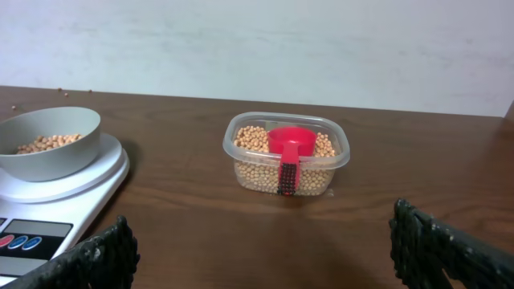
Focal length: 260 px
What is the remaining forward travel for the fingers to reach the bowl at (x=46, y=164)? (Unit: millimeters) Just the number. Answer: 170
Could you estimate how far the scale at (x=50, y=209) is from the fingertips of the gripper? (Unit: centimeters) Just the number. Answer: 29.5
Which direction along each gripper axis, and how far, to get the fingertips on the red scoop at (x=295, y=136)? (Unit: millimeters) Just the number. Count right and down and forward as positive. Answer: 54, 70, 261
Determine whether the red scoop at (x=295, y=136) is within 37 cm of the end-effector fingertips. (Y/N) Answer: Y
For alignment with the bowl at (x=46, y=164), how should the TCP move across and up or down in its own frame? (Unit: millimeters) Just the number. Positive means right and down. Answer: -225, 66
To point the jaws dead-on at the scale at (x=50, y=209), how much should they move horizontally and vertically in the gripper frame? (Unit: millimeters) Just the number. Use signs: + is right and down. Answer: -225, 113
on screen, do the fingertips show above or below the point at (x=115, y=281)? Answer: above
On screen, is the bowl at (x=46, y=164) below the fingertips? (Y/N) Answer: N
